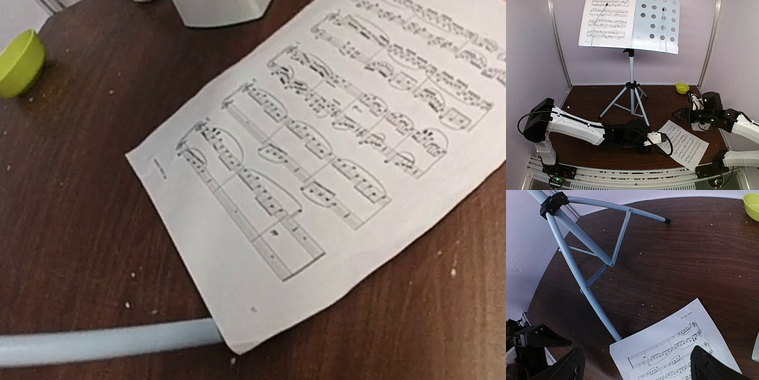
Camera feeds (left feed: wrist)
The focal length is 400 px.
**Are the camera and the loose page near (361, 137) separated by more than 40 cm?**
No

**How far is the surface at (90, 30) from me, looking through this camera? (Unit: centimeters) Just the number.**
49.4

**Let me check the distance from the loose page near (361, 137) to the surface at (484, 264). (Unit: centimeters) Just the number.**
10.6

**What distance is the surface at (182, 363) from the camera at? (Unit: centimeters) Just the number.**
22.0

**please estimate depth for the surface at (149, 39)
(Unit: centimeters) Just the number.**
40.3

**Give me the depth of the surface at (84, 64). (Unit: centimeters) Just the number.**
45.0

